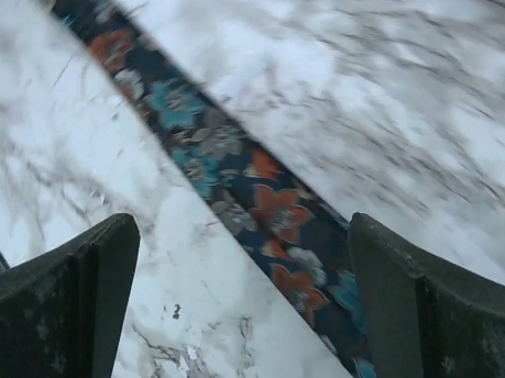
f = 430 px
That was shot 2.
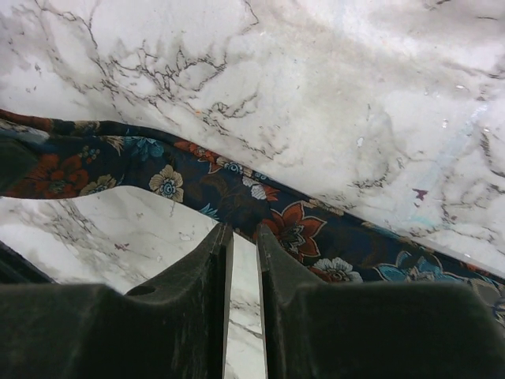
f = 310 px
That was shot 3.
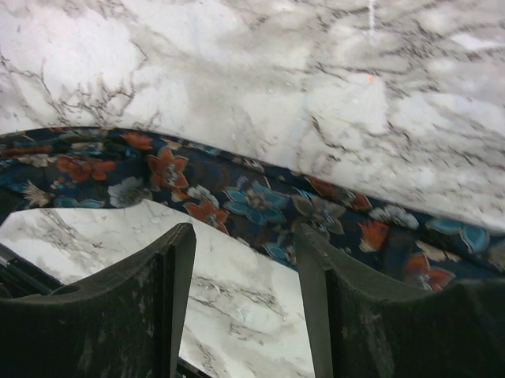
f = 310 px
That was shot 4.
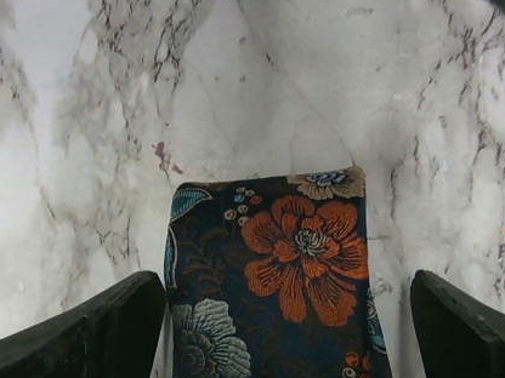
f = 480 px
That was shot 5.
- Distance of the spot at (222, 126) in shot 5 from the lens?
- 17.3 centimeters
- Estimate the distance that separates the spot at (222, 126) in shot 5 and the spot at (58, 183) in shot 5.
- 6.3 centimeters
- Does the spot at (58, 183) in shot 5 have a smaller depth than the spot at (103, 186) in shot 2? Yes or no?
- yes
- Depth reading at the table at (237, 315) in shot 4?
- 24.2 centimeters
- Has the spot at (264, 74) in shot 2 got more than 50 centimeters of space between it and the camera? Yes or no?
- no
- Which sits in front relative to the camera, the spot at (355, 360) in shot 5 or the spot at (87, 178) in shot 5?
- the spot at (355, 360) in shot 5
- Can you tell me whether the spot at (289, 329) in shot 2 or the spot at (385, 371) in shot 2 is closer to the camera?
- the spot at (385, 371) in shot 2
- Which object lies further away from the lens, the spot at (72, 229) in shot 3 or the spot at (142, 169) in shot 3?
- the spot at (72, 229) in shot 3
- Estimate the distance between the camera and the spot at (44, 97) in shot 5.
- 18.7 centimeters
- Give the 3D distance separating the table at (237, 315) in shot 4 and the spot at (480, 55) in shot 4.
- 22.2 centimeters
